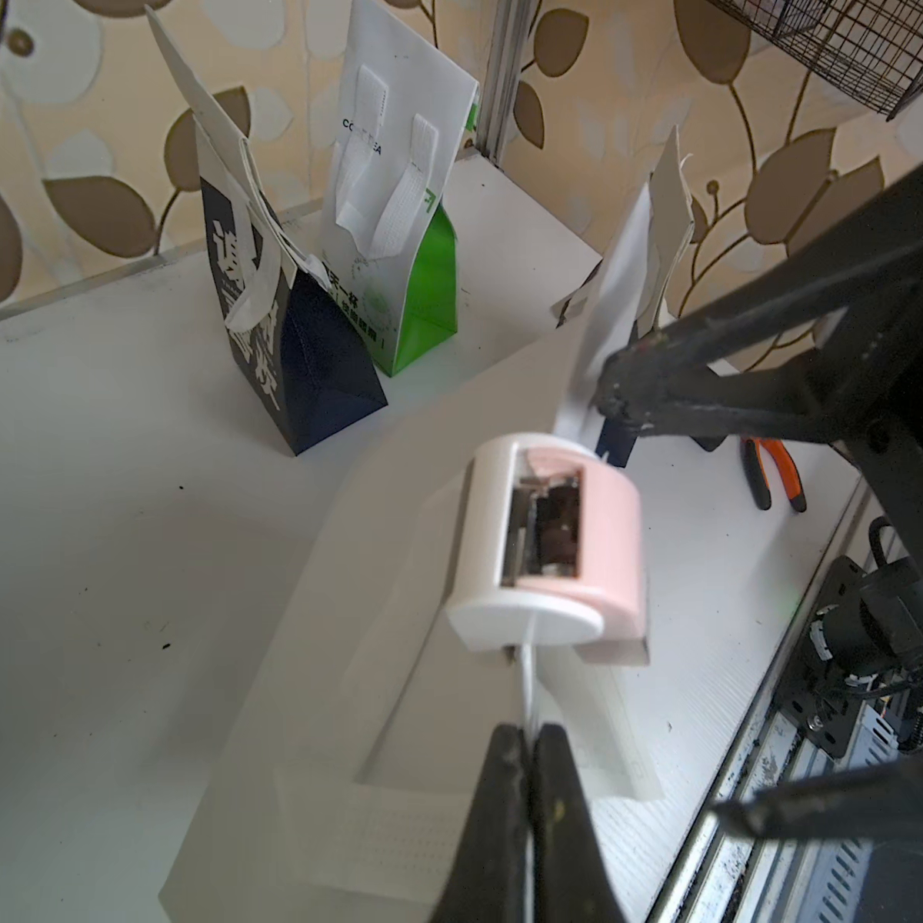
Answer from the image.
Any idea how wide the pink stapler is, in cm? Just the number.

4.0

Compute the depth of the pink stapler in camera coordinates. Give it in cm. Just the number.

10.6

